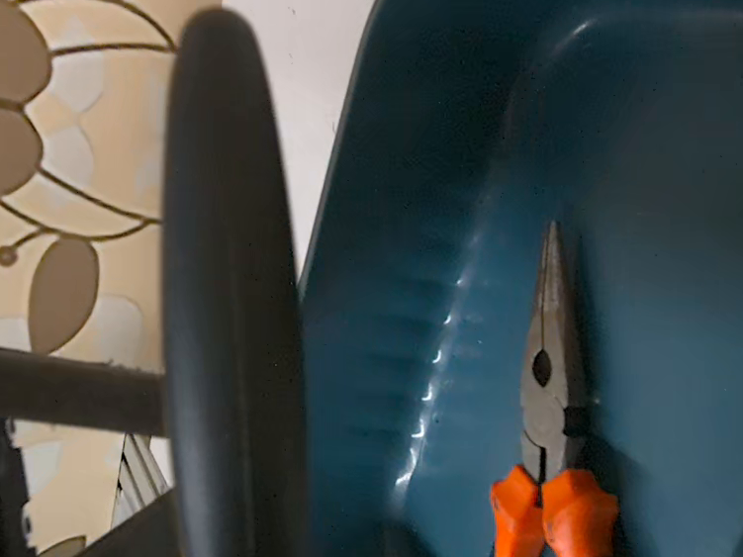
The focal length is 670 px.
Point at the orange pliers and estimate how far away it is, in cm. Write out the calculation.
Position in the image: (553, 506)
Opposite edges: (491, 497), (610, 494)
Span in pixels = sqrt((610 - 491)^2 + (497 - 494)^2) = 119 px
Physical span: about 3.6 cm
Distance = focal length * physical span / span in pixels = 670 * 3.6 / 119 = 20.3 cm
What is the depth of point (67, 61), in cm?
54.2
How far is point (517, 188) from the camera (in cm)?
23.0
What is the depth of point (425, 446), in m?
0.265
